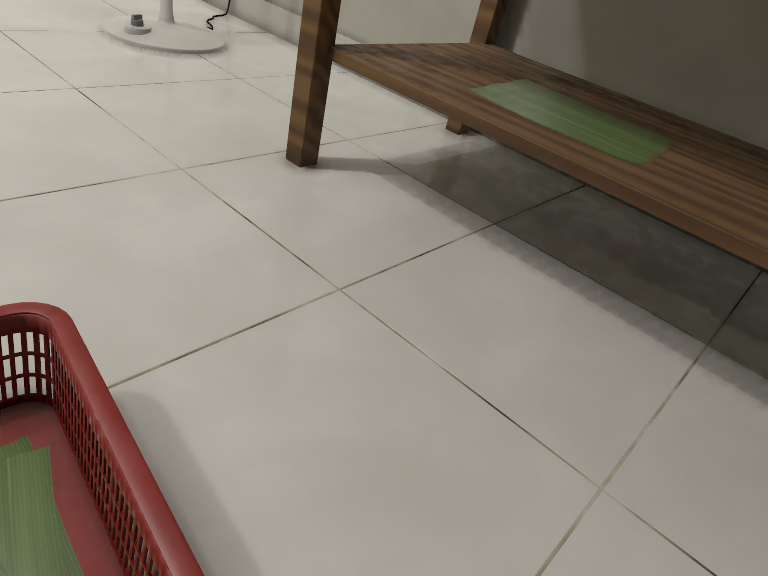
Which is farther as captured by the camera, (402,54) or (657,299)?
(402,54)

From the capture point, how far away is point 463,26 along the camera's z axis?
1.395 meters

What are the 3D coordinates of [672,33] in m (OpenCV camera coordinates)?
(0.569, -0.502, 1.100)

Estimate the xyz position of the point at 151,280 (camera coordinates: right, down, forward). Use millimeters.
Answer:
(-291, -9, 698)

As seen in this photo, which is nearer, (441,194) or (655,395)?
(655,395)

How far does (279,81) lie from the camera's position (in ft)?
4.804

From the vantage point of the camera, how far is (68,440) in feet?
1.598

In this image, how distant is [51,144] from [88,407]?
0.693 m

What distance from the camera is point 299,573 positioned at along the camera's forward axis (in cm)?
44.3

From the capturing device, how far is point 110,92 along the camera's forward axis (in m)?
1.165

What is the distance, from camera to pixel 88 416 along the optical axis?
42.2 centimetres

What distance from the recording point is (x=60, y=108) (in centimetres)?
105.1

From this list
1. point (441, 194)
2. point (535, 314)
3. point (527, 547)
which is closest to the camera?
point (527, 547)

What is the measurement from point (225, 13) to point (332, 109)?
2.873 feet

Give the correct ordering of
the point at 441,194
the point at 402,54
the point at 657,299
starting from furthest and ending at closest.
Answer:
the point at 441,194
the point at 402,54
the point at 657,299

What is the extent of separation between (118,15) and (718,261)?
172.9 centimetres

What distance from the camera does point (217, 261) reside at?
0.760 metres

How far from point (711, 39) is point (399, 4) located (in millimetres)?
785

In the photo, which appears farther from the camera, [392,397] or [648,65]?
[648,65]

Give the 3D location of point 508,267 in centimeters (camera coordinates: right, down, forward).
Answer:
(20.4, -3.4, 91.4)

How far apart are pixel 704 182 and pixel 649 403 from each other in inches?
12.44

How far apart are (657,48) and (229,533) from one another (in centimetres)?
117.2

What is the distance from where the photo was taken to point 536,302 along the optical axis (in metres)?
0.844
